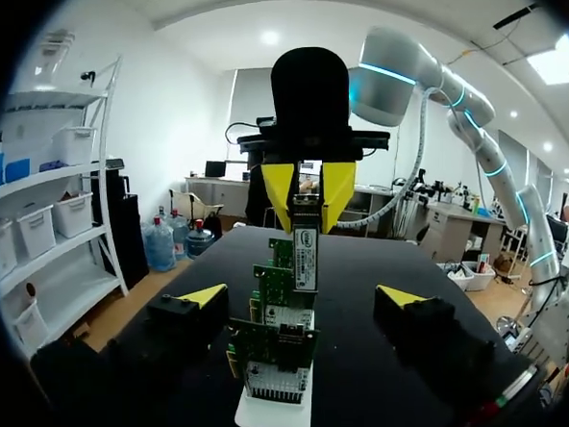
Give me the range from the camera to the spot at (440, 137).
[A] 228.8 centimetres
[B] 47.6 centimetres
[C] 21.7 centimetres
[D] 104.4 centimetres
A
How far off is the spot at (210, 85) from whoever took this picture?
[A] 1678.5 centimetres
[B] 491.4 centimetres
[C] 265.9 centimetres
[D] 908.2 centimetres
C
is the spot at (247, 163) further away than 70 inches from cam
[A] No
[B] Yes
B
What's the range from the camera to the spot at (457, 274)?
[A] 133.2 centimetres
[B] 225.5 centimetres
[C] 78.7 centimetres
A
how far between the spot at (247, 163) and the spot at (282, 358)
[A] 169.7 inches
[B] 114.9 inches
B
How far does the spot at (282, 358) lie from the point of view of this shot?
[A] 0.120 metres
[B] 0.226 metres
A
